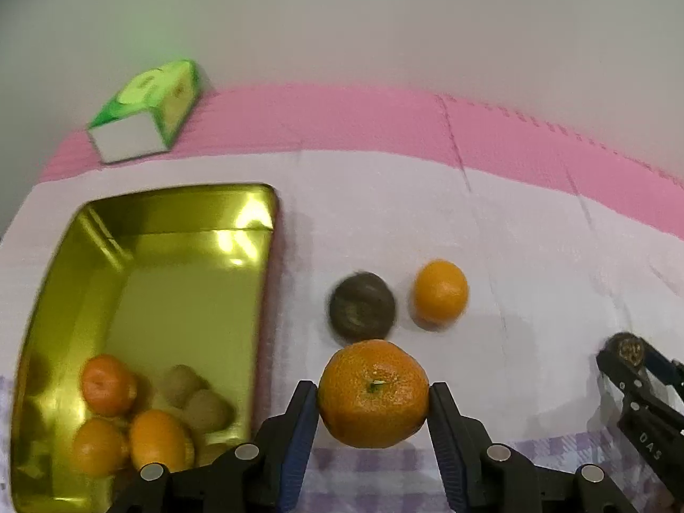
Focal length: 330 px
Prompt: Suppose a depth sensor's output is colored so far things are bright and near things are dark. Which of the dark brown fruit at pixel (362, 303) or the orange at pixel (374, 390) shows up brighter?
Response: The dark brown fruit

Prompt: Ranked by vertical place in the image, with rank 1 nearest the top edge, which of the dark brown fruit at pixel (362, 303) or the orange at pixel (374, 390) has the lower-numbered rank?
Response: The dark brown fruit

